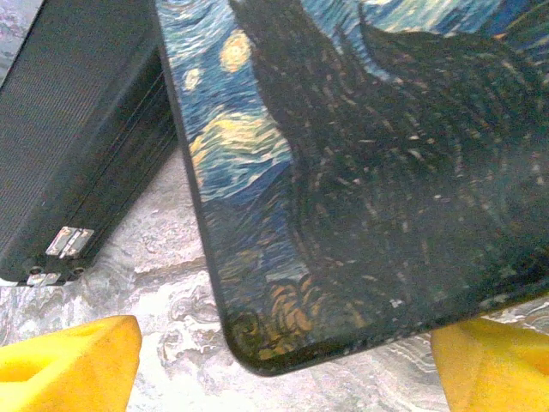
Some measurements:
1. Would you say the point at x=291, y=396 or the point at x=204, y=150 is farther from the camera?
point at x=291, y=396
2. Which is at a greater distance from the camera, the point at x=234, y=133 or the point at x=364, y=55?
point at x=234, y=133
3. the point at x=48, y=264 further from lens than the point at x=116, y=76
yes
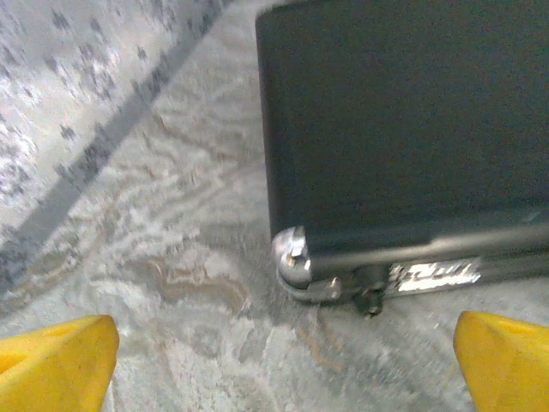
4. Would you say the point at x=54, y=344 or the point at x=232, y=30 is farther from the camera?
point at x=232, y=30
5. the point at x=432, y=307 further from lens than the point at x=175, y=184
no
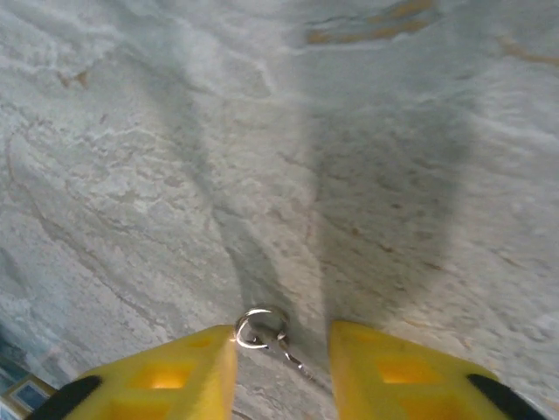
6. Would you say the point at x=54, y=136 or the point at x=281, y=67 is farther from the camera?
point at x=54, y=136
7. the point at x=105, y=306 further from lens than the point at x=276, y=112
yes
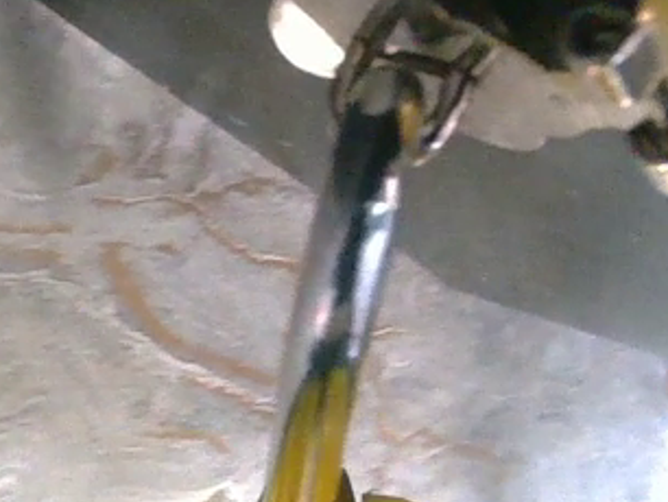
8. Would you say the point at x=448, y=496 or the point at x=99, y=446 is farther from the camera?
point at x=448, y=496
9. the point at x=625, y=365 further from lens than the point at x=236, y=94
yes
